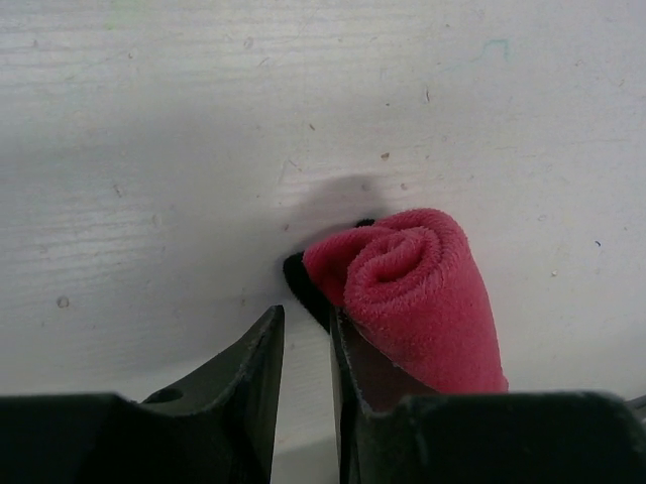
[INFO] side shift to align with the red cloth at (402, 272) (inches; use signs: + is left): -1.2
